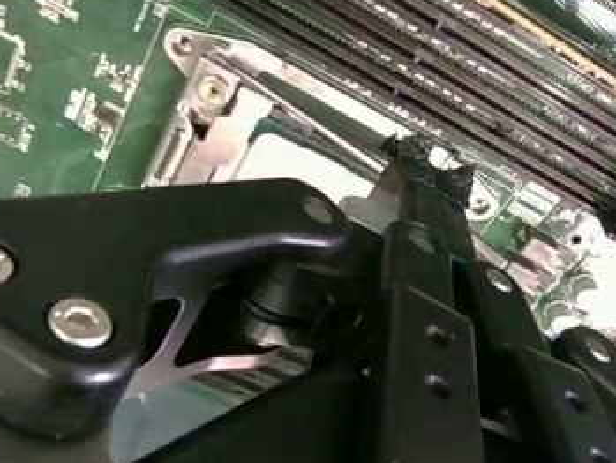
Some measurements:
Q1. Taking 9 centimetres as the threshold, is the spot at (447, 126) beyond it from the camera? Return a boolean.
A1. true

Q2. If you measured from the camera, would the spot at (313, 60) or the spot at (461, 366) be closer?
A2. the spot at (461, 366)

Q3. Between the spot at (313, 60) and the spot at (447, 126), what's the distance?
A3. 3.9 centimetres

